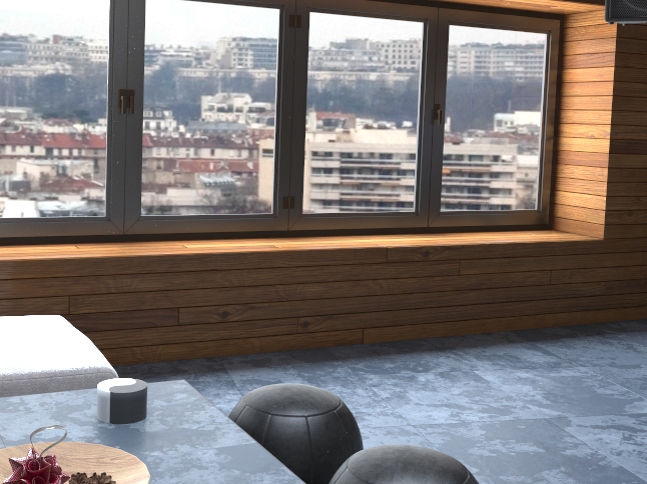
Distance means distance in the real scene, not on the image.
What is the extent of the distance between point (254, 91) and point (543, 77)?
205 cm

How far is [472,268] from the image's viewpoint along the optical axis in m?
5.16

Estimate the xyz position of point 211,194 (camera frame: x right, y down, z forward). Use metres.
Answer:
(-0.61, -0.26, 4.86)

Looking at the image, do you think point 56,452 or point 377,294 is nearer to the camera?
point 56,452

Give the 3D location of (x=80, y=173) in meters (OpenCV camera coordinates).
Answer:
(-1.25, -0.35, 4.51)

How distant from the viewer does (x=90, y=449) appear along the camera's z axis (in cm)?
192

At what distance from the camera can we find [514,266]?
5.31 meters

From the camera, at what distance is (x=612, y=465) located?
10.9ft

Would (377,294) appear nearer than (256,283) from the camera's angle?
No

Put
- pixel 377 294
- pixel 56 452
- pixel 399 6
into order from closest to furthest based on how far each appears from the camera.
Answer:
pixel 56 452
pixel 377 294
pixel 399 6

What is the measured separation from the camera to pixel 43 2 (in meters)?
4.30

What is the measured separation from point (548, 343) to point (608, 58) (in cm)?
182

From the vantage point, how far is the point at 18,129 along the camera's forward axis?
433 cm

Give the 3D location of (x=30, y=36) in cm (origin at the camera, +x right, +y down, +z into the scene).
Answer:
(-145, -102, 429)

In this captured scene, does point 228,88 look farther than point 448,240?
No

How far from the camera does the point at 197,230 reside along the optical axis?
15.8 ft

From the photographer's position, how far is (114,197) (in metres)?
4.59

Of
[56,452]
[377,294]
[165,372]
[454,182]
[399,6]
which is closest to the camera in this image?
[56,452]

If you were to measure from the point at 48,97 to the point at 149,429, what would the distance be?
2.65 metres

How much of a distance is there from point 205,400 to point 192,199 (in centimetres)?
249

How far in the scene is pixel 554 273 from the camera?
17.9 feet

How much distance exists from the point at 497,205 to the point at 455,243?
0.80m

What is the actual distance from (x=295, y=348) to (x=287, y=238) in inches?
26.6
